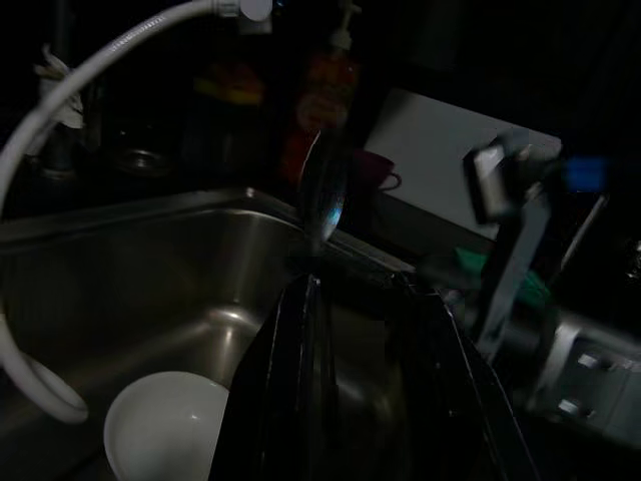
The estimated depth of the spoon near (325, 191) from the camera is one hundred ninety-six millimetres.
Measured from the camera, the spot at (156, 283) is five hundred six millimetres away.
Of the two, the spot at (199, 205) and the spot at (124, 435), the one nearest the camera is the spot at (124, 435).
